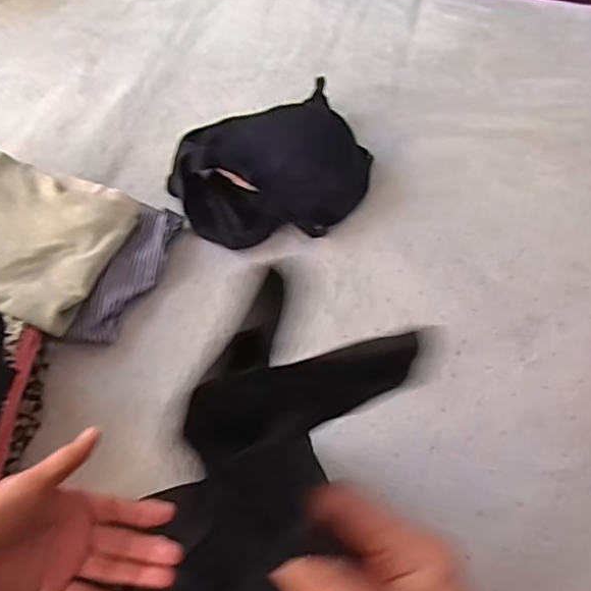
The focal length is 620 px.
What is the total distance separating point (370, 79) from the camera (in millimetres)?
793

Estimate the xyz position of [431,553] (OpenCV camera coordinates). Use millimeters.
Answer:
(54, 103, 242)

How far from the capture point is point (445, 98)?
0.777m

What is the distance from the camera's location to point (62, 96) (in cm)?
78.4

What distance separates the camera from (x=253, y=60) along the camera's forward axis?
0.821 meters

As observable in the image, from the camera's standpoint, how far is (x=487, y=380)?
568mm

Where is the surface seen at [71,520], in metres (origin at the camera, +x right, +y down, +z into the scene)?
(-0.153, 0.153, 0.401)

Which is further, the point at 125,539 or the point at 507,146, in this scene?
the point at 507,146

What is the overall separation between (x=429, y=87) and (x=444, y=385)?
1.309 feet

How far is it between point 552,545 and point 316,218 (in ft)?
1.225

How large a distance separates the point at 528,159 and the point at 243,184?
32.3 centimetres

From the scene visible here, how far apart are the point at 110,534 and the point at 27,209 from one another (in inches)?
13.73

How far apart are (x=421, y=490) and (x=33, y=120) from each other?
0.617 metres

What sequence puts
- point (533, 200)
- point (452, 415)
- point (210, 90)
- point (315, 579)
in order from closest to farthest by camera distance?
point (315, 579) < point (452, 415) < point (533, 200) < point (210, 90)

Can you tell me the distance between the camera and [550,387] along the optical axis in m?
0.566

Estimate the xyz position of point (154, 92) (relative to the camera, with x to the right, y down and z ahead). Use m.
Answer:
(-0.176, -0.250, 0.784)

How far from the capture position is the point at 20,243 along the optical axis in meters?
0.593

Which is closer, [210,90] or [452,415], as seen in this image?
[452,415]

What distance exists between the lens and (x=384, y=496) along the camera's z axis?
0.514m

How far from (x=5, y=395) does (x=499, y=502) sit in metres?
0.419

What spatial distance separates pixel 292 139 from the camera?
25.92 inches

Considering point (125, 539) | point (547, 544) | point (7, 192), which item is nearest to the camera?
point (125, 539)

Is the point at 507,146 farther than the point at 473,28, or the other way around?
the point at 473,28
